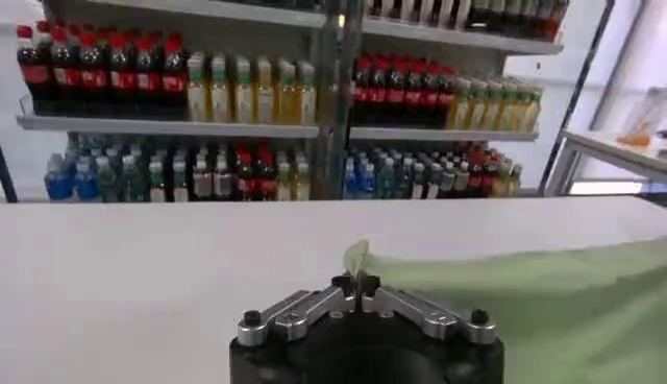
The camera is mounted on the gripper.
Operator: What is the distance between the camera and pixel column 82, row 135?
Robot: 1266 millimeters.
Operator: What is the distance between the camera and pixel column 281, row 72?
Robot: 1153 millimeters.
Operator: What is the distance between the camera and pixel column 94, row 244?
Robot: 389 millimeters.
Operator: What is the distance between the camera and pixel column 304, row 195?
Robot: 1309 millimeters.
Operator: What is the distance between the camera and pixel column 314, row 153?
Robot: 1323 millimeters.
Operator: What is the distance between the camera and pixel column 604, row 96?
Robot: 2323 millimeters.
